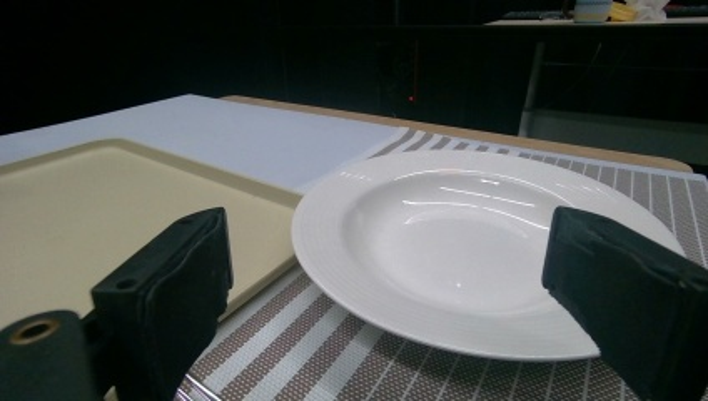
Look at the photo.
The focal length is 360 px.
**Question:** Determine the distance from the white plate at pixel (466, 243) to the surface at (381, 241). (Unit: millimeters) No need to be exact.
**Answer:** 57 mm

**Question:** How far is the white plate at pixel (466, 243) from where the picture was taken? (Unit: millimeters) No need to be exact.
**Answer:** 243 mm

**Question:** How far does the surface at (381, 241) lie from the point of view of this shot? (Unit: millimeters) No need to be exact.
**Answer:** 244 mm

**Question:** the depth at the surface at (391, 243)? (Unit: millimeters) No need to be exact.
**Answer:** 245 mm

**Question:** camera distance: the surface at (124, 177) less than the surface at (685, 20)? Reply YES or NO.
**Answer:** YES

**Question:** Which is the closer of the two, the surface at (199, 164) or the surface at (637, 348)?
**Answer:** the surface at (637, 348)

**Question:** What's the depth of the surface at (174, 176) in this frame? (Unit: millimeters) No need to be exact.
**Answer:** 367 mm

